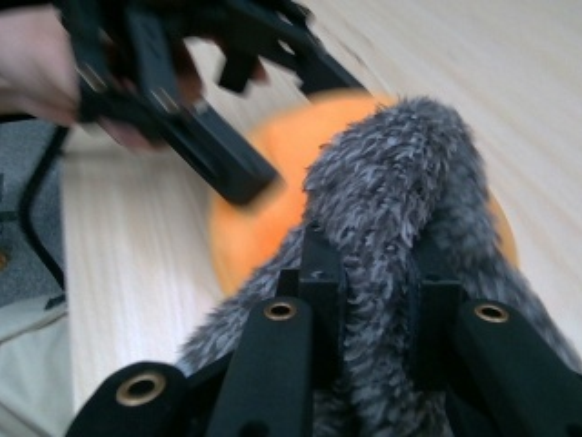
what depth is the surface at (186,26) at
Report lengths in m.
Roughly 0.185 m.

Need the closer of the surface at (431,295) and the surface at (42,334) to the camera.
The surface at (431,295).

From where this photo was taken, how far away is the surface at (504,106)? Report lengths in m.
Roughly 0.304 m.

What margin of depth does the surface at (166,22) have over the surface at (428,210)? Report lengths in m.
Roughly 0.086 m.

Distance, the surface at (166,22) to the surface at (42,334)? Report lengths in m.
Roughly 0.275 m.

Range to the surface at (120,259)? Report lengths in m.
Roughly 0.243 m.

